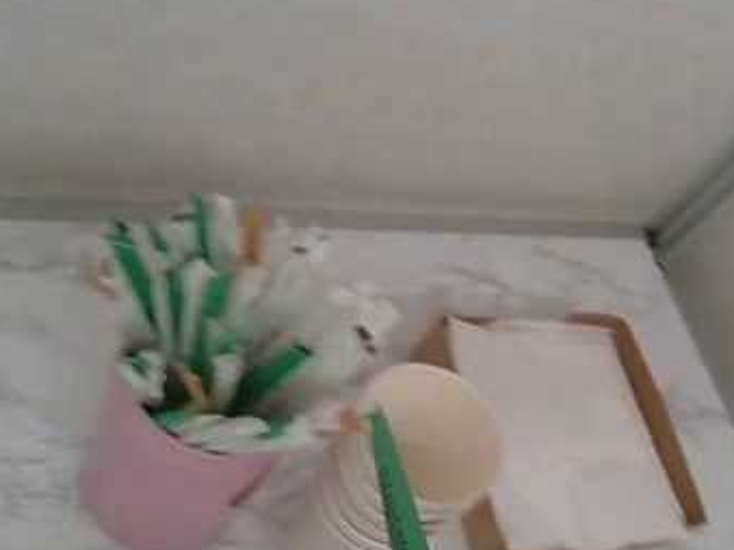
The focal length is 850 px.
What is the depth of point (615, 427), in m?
0.753
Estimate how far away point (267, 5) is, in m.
0.558
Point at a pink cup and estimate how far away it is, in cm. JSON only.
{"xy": [163, 496], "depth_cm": 48.1}
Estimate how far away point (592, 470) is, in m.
0.713
